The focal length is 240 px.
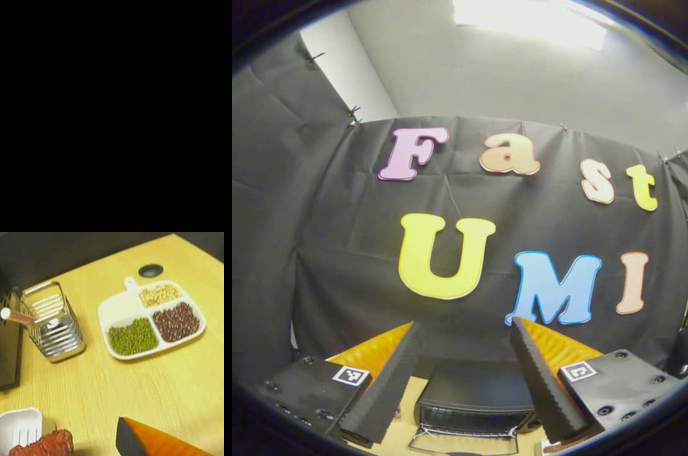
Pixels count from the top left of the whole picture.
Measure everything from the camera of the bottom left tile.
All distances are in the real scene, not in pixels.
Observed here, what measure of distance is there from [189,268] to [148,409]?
0.334 m

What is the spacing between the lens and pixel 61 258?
0.554 m

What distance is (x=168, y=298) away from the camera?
37.9 cm

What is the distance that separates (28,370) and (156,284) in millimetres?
287

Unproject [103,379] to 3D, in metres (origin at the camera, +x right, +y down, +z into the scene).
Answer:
(-0.012, 0.057, 0.328)

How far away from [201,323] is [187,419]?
0.157 m

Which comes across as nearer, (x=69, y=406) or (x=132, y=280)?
(x=69, y=406)

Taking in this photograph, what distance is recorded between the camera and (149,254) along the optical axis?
0.532m

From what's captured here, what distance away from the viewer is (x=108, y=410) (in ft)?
0.957

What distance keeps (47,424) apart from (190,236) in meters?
0.636

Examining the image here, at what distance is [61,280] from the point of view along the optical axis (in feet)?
1.847

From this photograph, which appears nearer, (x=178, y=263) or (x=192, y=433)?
(x=192, y=433)

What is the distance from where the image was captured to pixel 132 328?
1.194ft

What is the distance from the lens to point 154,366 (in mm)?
320

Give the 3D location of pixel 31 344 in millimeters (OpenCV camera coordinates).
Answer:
(-150, 4, 425)

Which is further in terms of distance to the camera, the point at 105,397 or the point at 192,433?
the point at 105,397

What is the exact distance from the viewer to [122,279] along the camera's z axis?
1.589 ft
